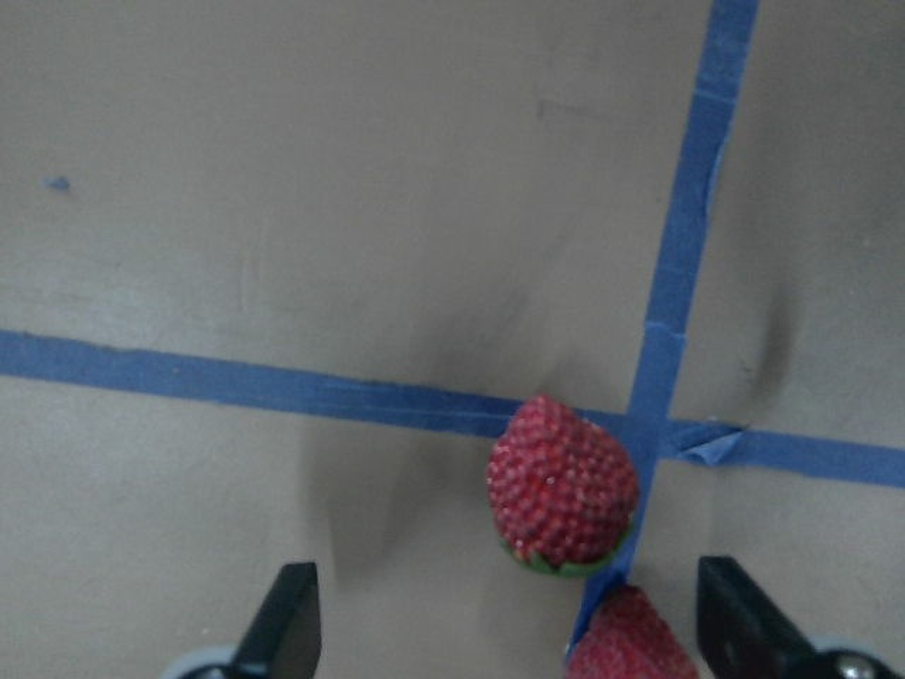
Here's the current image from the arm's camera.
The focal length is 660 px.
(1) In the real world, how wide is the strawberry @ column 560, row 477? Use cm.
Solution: 3.1
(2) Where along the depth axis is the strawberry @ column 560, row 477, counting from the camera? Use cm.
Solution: 12.6
